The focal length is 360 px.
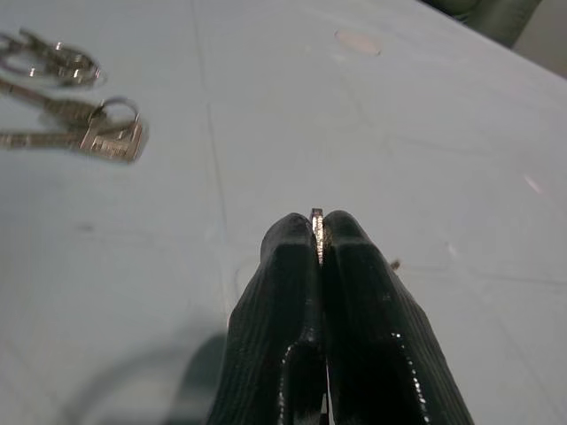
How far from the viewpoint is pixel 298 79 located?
253mm

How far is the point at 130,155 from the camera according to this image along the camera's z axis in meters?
0.150

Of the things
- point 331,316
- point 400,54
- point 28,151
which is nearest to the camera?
point 331,316

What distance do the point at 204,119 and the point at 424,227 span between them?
125 millimetres

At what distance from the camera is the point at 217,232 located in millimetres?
138

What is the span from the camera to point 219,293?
12.1 centimetres

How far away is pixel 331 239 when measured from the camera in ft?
0.271

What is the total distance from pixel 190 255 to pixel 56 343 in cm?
4.7

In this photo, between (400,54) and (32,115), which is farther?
(400,54)

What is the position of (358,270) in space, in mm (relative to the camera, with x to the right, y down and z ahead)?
(13, 11, 68)

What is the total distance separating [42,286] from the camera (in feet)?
0.346

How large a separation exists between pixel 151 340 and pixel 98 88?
13.0 cm

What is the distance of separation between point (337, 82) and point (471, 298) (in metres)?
0.183

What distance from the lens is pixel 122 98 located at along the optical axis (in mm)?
173

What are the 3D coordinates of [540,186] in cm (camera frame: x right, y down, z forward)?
(18.3, -1.8, 26.1)

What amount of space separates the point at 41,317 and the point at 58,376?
0.018 meters

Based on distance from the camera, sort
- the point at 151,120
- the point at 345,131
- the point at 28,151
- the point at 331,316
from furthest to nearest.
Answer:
the point at 345,131 → the point at 151,120 → the point at 28,151 → the point at 331,316

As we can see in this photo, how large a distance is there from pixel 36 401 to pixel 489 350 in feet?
0.486

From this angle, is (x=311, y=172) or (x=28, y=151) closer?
(x=28, y=151)

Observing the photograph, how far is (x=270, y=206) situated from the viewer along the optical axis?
0.156 meters

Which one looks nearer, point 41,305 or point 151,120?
point 41,305

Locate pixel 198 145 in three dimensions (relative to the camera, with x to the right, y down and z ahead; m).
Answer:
(-0.041, -0.031, 0.168)

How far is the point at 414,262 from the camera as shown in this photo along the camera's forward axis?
0.161 metres
